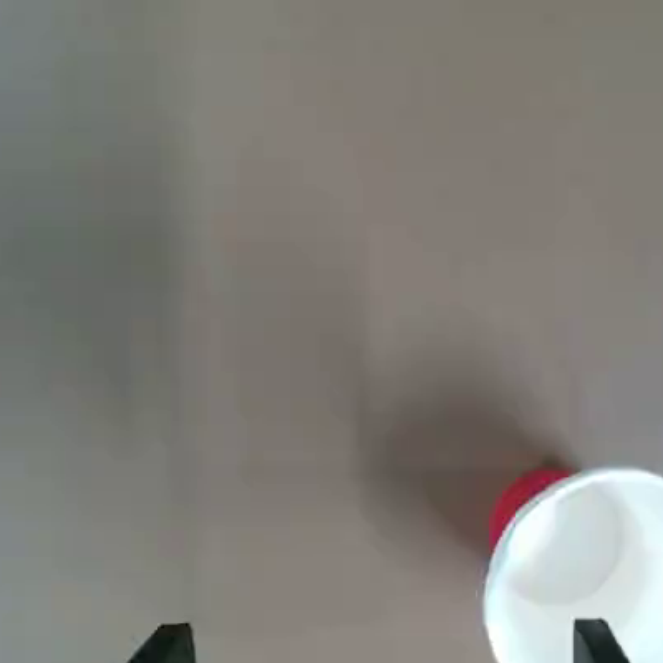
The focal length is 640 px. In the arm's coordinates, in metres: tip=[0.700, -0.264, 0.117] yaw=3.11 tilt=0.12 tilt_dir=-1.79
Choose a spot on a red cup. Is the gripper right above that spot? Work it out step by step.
Red cup: at (617, 592)
Where the gripper would land: (399, 536)
Offset right in the picture ~ 0.084 m
Offset up in the picture ~ -0.019 m
Picture right, in the arm's axes = (cos(yaw), sin(yaw)) = (cos(3.11), sin(3.11)) = (-1.000, 0.032)
Picture up, in the arm's axes = (-sin(yaw), cos(yaw)) = (-0.032, -1.000)
Move = offset right * picture right + offset up * picture up = 0.084 * (-1.000, 0.032) + (-0.019) * (-0.032, -1.000) = (-0.083, 0.022) m
New position = tip + move = (0.700, -0.264) + (-0.083, 0.022) = (0.617, -0.242) m
Distance to move = sqrt((-0.083)**2 + 0.022**2) = 0.086 m
Lined up (within 0.02 m)? 0.086 >= 0.02, so no
